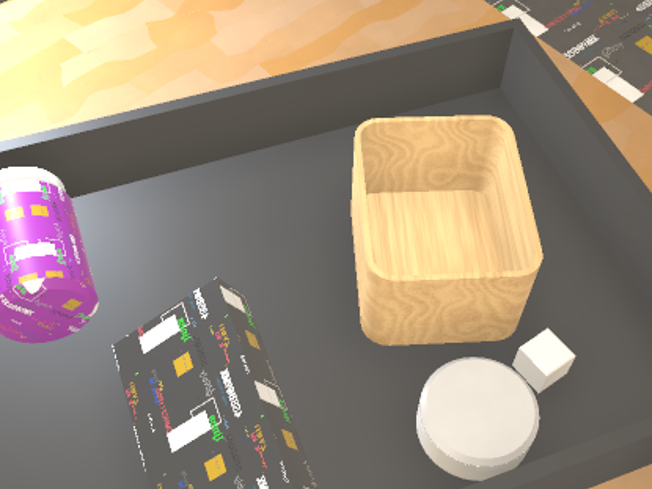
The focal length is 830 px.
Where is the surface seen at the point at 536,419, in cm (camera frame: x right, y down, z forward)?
(14.8, 12.2, 57.2)

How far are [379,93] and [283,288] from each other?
0.700 ft

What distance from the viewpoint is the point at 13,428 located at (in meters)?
0.602

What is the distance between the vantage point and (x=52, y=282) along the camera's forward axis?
23.30 inches

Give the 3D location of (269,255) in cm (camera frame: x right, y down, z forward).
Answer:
(-4.7, 0.9, 69.7)

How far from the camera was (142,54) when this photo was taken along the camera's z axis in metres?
0.848

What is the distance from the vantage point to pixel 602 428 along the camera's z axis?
0.604m

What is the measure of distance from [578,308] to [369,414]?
0.197 m

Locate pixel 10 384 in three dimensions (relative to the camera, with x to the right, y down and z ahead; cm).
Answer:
(-23.7, 10.5, 62.4)

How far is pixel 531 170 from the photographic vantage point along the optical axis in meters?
0.756

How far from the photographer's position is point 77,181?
720mm

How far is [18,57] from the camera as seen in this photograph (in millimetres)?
844

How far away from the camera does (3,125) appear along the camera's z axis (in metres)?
0.788

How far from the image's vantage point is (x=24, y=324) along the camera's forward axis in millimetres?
612

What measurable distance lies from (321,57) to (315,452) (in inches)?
16.72
